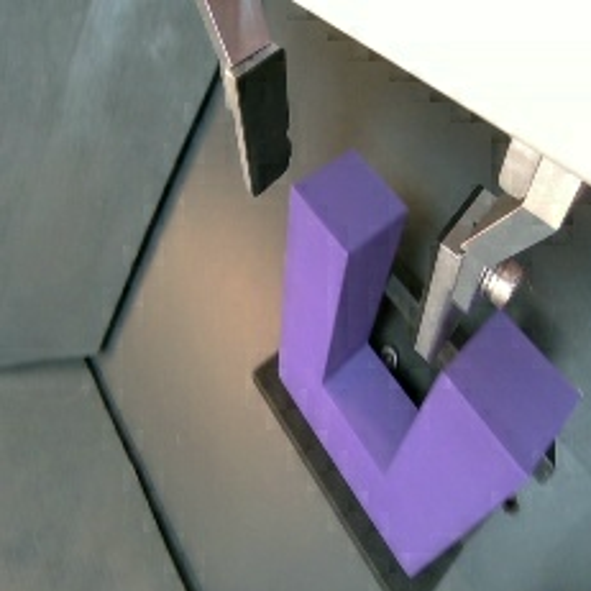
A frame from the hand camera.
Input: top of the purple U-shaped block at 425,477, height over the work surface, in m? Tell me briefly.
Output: It reaches 0.09 m.
